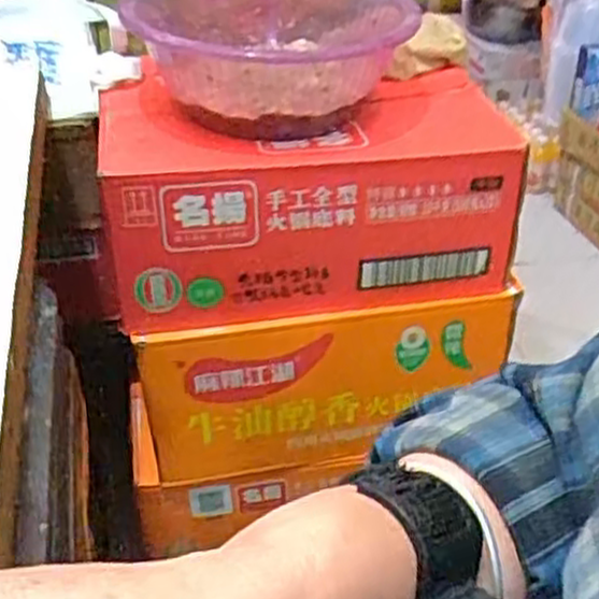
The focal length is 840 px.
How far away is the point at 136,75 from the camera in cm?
98.1

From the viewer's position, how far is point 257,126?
33.23 inches

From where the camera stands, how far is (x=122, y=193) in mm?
809

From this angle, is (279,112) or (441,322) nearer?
(279,112)

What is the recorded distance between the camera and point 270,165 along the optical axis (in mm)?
821

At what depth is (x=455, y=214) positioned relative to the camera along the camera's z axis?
864mm

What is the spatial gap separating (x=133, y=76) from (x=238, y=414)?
0.411 metres

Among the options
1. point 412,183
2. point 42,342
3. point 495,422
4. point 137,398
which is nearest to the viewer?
point 495,422

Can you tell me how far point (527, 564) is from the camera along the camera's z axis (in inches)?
10.81

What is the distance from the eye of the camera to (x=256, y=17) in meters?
1.005

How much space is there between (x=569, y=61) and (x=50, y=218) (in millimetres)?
1862

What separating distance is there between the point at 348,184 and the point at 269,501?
41.9 centimetres

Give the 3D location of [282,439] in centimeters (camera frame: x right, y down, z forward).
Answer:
(-2.0, 16.5, 99.2)

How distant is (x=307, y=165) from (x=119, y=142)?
20.0 cm

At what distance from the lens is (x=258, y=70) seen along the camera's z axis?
0.804 m

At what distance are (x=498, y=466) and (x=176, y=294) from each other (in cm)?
61.6

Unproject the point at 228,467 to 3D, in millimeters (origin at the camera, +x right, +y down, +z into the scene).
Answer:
(-84, 198, 998)

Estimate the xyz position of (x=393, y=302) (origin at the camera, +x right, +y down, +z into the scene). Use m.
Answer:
(0.103, 0.004, 0.918)

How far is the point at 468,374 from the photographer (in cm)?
99.0

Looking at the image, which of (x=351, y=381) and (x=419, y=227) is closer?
(x=419, y=227)

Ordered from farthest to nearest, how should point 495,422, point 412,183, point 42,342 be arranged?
point 412,183 > point 42,342 > point 495,422

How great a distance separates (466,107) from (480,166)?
11.0cm
